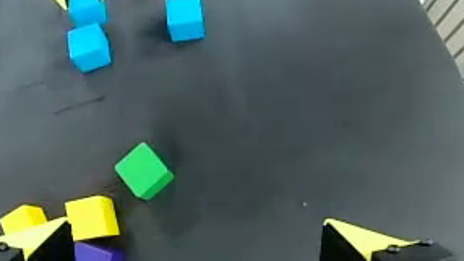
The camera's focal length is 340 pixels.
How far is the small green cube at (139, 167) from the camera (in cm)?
24.8
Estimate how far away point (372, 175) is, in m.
0.252
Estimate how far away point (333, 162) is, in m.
0.260
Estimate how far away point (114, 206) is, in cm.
26.7
